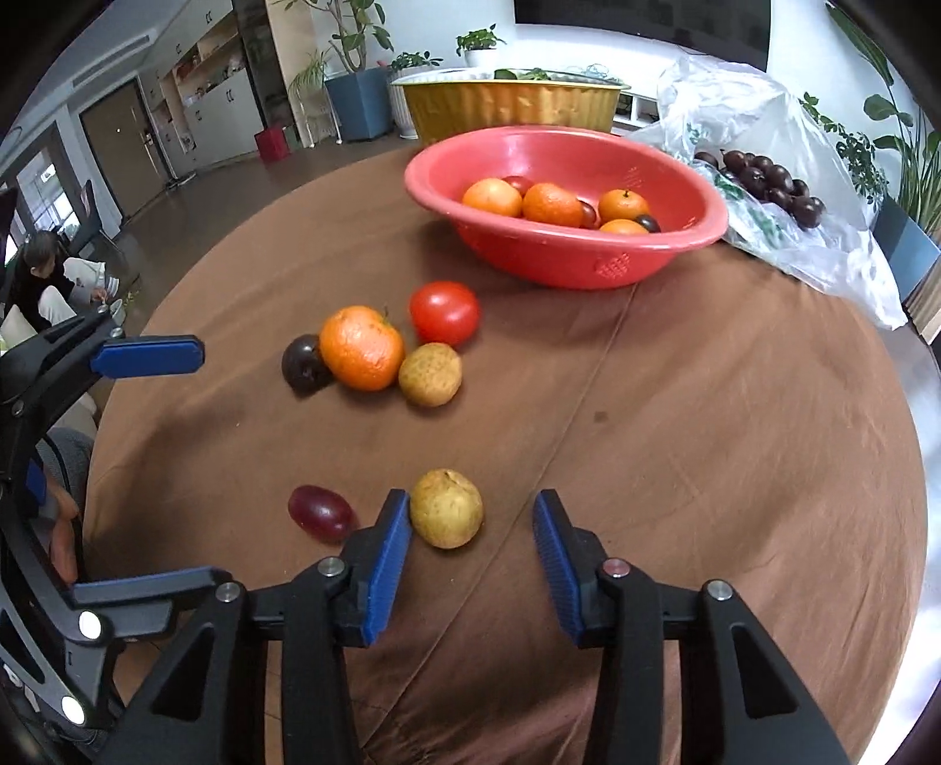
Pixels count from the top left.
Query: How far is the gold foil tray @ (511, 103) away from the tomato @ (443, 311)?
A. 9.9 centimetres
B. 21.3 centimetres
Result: B
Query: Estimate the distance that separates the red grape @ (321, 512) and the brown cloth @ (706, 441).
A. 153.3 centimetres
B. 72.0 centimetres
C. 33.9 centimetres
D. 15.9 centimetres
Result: D
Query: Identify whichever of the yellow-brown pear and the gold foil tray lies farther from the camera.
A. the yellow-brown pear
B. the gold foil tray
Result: B
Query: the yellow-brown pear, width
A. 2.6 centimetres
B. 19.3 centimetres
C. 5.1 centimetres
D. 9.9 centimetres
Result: A
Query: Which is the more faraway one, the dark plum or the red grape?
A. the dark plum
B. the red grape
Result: A
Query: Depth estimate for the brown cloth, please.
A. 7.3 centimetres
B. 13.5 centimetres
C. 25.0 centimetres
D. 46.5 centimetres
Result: B
